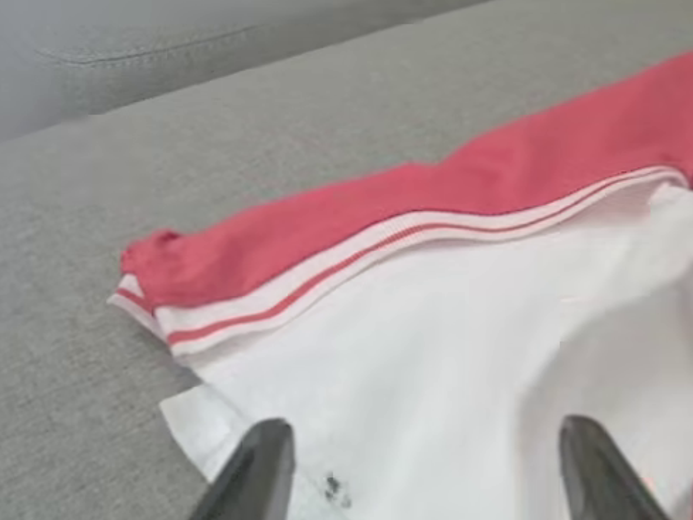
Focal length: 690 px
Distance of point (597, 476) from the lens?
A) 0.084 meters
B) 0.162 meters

A)

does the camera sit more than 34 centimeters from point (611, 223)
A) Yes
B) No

B)

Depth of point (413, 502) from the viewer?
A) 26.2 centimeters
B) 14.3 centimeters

B)

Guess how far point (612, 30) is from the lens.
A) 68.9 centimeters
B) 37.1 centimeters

B)

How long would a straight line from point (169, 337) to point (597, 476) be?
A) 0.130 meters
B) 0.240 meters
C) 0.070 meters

A)

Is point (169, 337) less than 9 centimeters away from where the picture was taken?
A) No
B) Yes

A)

